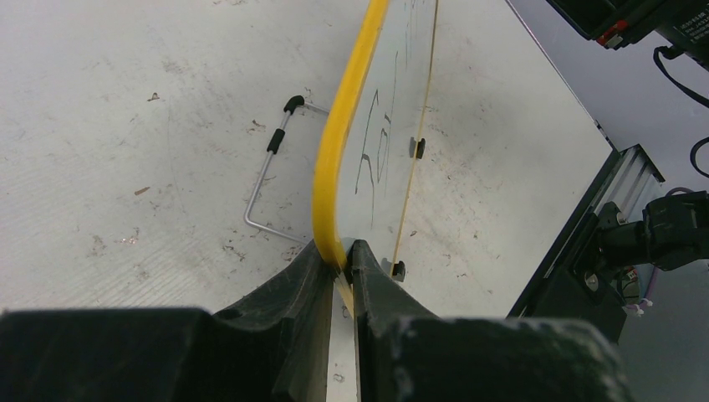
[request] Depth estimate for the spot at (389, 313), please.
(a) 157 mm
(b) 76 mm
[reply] b
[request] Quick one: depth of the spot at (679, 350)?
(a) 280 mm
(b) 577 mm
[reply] b
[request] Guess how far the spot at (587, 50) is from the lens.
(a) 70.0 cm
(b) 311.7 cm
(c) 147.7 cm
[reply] a
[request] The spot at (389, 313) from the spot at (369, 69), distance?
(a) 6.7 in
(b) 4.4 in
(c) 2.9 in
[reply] c
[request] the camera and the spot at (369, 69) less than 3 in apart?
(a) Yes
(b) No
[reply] b
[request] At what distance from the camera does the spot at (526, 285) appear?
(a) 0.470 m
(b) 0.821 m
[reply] a
